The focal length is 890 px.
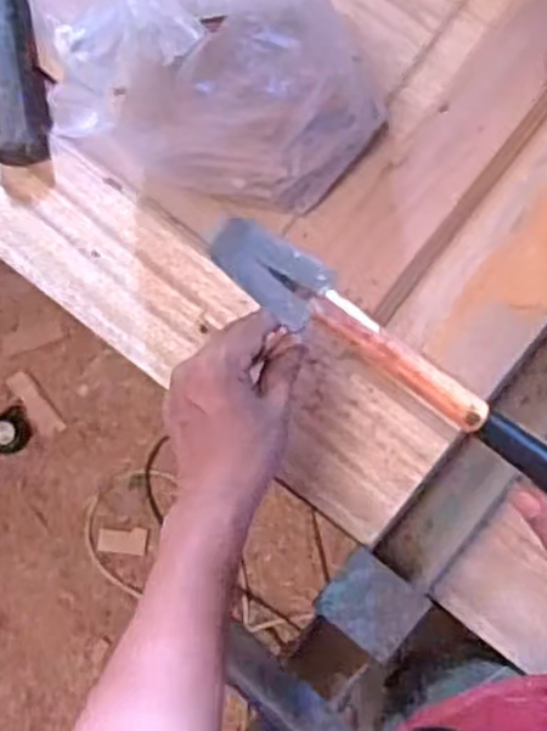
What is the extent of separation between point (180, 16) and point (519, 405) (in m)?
0.33

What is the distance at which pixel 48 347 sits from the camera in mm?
1776

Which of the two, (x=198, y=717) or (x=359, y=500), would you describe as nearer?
(x=198, y=717)

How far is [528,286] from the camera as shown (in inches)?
24.46

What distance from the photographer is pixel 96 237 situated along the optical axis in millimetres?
686

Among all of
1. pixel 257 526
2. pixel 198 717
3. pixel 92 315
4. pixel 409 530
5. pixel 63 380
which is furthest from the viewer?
pixel 63 380

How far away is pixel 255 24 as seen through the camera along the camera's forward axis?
536mm

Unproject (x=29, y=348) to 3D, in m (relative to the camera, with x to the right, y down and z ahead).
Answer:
(-0.473, -0.032, 1.764)

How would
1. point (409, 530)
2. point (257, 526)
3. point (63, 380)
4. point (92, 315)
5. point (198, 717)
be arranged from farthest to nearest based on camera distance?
point (63, 380), point (257, 526), point (92, 315), point (409, 530), point (198, 717)

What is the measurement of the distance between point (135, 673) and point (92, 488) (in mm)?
1146

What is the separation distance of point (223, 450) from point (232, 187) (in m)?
0.21

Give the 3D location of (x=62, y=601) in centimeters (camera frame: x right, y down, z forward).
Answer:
(-36.6, 41.1, 155.4)

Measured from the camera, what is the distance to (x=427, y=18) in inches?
26.79

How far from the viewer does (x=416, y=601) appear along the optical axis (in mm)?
567

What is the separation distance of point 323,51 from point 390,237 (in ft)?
0.45

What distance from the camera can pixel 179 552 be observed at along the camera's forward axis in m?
0.49

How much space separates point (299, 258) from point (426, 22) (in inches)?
17.62

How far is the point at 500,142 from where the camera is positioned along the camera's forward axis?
2.121ft

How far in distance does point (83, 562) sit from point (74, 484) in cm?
13.8

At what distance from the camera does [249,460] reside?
52.5 centimetres

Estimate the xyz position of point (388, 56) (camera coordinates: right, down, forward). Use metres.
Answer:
(0.088, -0.235, 0.681)

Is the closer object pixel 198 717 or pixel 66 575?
pixel 198 717

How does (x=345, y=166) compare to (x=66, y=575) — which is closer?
(x=345, y=166)
